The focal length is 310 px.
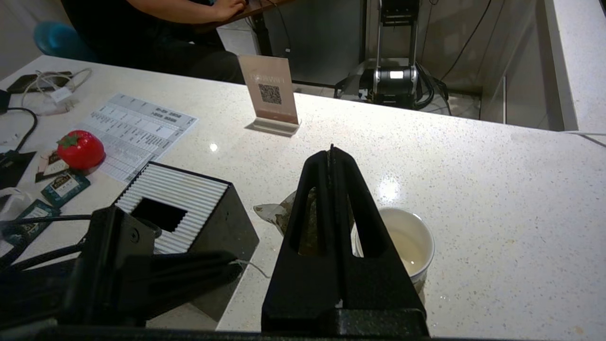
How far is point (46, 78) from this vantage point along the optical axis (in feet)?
2.968

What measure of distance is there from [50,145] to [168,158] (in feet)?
1.102

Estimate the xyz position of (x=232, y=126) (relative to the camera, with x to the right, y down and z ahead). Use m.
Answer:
(-0.160, -0.104, 0.671)

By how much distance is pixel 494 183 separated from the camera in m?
0.497

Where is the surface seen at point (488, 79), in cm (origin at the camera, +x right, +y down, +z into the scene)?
(98.9, -51.0, 162.5)

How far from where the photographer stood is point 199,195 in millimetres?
367

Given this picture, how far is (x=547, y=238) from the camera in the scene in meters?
0.427

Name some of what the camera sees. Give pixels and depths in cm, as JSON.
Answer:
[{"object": "QR sign", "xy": [270, 94], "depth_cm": 59.7}, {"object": "cup", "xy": [407, 241], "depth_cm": 39.7}, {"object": "black ribbed box", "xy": [175, 199], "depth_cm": 36.9}]

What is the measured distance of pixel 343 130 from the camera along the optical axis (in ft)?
2.047

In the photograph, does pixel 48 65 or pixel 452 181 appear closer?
pixel 452 181

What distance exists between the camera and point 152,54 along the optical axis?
1236mm

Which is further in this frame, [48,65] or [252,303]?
[48,65]

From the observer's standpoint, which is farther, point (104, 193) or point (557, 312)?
point (104, 193)

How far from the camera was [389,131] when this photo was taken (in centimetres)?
60.6

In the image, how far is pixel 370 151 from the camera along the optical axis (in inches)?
22.73

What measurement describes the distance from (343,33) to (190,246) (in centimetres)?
163.0

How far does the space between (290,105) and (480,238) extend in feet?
1.301

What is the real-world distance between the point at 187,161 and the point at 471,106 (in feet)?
5.601
